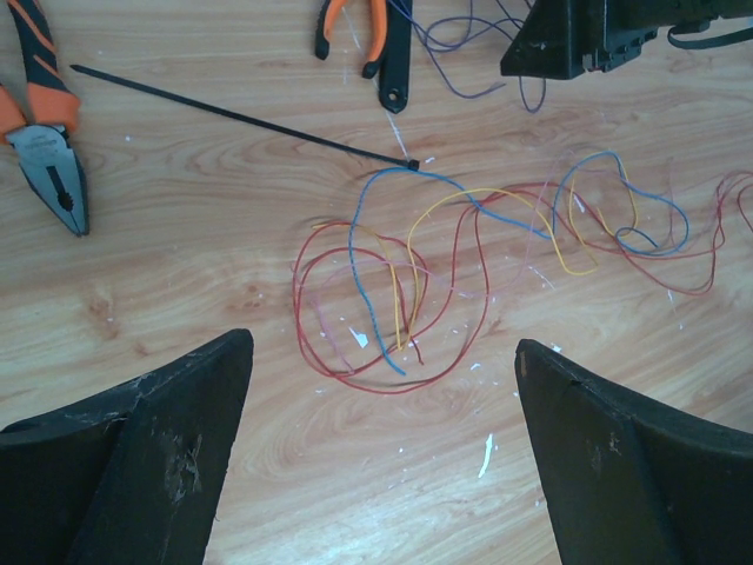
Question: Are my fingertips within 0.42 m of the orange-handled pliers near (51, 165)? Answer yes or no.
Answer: Yes

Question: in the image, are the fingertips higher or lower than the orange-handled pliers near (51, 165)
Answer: Lower

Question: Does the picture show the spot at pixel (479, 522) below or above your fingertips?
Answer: Below

